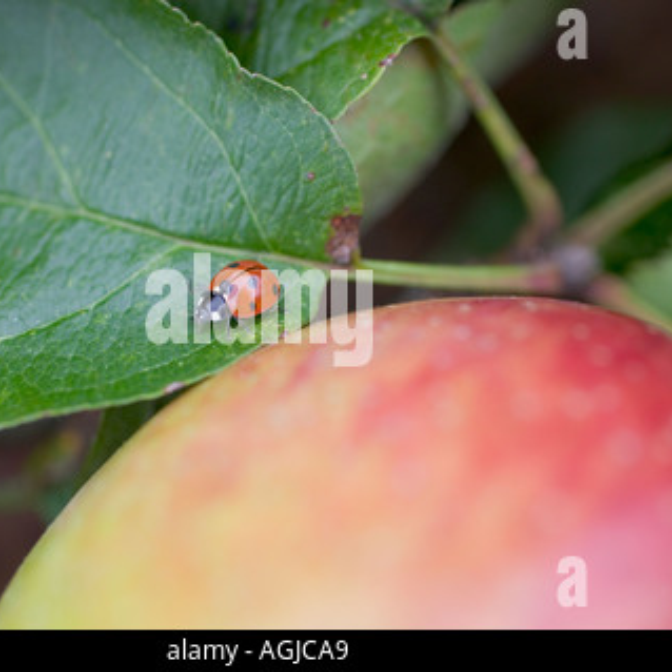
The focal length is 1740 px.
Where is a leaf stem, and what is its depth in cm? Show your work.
Position in the image: (508, 150)
Endpoints: (441, 30), (552, 234)
Size in the image = √((552 - 441)² + (234 - 30)²) = 232 px
Real size ≈ 1.8 cm
Depth = focal length · real size / size in the image = 1740 · 1.8 / 232 = 13.5 cm
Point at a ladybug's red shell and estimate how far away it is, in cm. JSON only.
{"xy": [247, 287], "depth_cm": 11.3}
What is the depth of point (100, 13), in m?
0.11
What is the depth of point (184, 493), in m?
0.10
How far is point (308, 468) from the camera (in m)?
0.10
